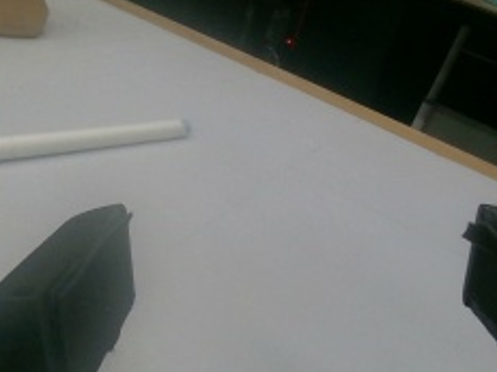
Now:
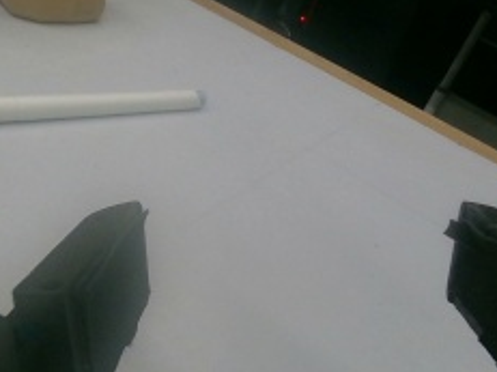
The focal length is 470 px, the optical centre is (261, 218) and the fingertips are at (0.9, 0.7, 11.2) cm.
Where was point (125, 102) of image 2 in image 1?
[114, 134]
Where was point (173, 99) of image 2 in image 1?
[159, 130]
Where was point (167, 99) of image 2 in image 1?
[154, 130]
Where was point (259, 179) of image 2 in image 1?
[244, 199]
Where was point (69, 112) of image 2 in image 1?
[62, 147]
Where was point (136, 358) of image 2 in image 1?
[123, 369]
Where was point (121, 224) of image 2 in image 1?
[103, 226]
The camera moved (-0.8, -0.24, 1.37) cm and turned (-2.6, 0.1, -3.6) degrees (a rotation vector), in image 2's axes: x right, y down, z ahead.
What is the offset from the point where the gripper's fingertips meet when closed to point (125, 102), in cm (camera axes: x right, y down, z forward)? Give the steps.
Match in image 1: (114, 134)
Lens distortion: small
Corrected for the turn = (114, 134) rotated by (2.6, -0.1, 3.6) degrees = (118, 103)
Parallax in x = 118 - 125 = -7 px, too small to triangulate
Depth ≈ 27.9 cm
Right of the camera = (x - centre x) × depth / focal length = (125 - 261) × 27.9 / 470 = -8.1 cm
Down from the camera = (y - centre y) × depth / focal length = (102 - 218) × 27.9 / 470 = -6.9 cm
From the fingertips = (right, down, depth) - fingertips = (-8.1, -6.9, 27.9) - (0.9, 0.7, 11.2) = (-9.0, -7.6, 16.7) cm
Between the fingers? no
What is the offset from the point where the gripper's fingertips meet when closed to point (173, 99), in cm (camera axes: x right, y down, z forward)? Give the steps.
Match in image 1: (159, 130)
Lens distortion: small
Corrected for the turn = (159, 130) rotated by (2.6, -0.1, 3.6) degrees = (164, 101)
Parallax in x = 164 - 173 = -9 px, too small to triangulate
Depth ≈ 29.8 cm
Right of the camera = (x - centre x) × depth / focal length = (173 - 261) × 29.8 / 470 = -5.6 cm
Down from the camera = (y - centre y) × depth / focal length = (99 - 218) × 29.8 / 470 = -7.5 cm
From the fingertips = (right, down, depth) - fingertips = (-5.6, -7.5, 29.8) - (0.9, 0.7, 11.2) = (-6.5, -8.2, 18.6) cm
Between the fingers? no
